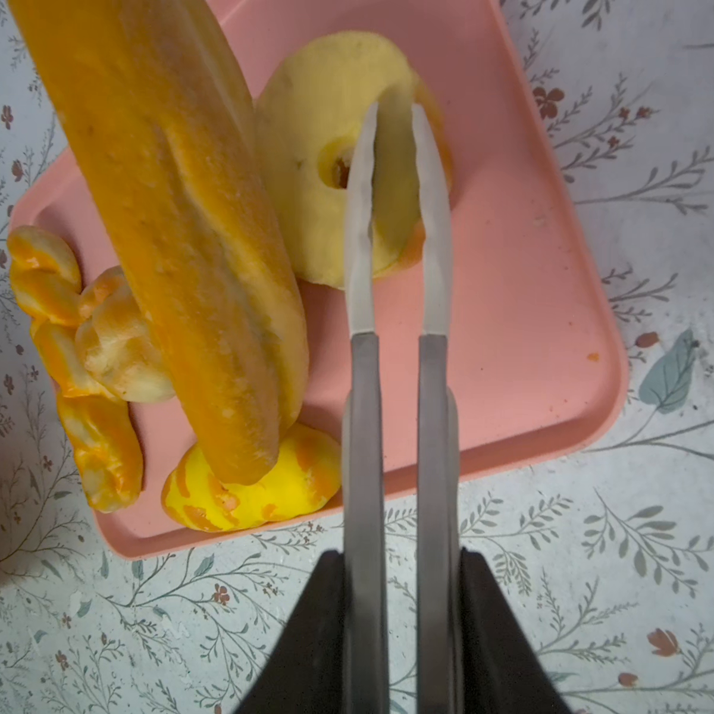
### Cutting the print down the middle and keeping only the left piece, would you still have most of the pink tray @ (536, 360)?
no

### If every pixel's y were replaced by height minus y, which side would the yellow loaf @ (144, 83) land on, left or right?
left

